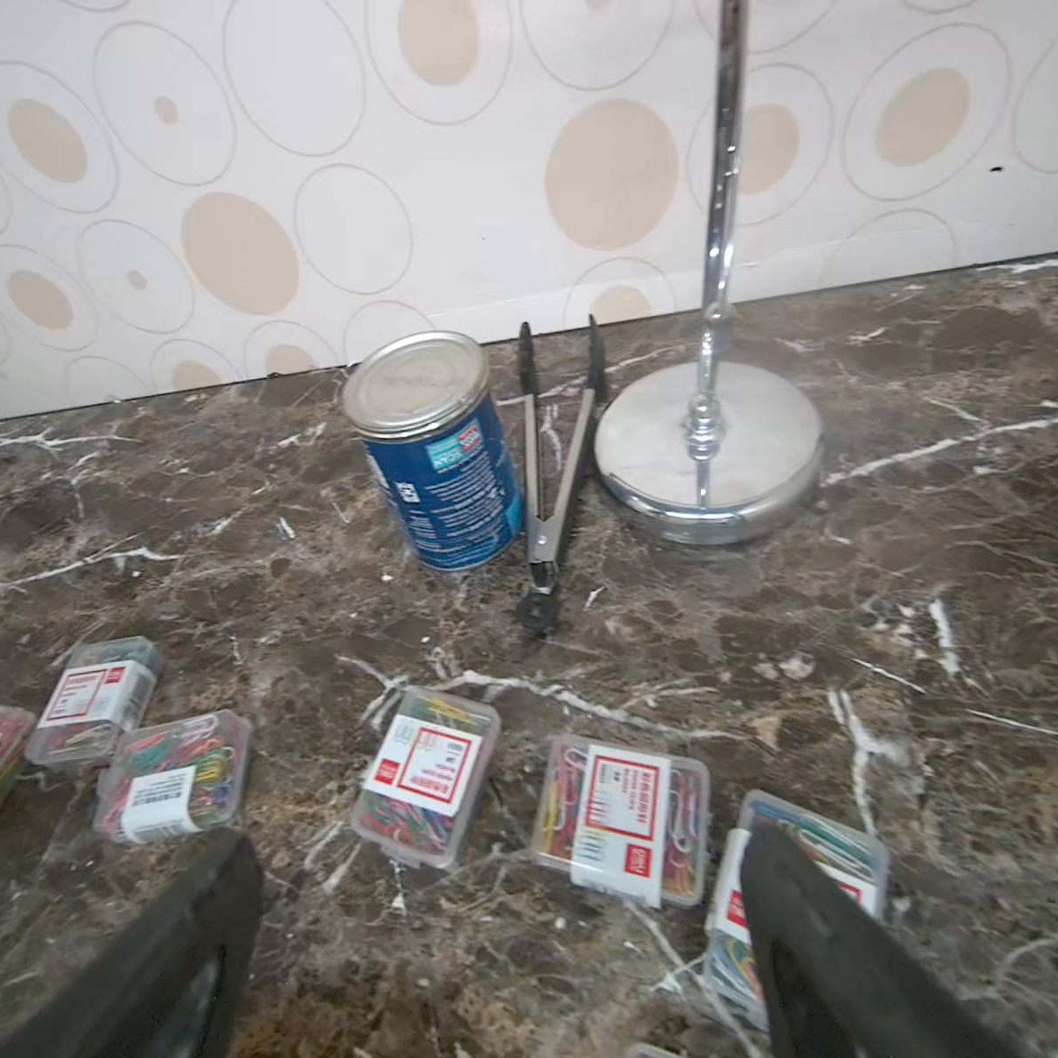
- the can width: 3.0 inches
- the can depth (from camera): 12.5 inches
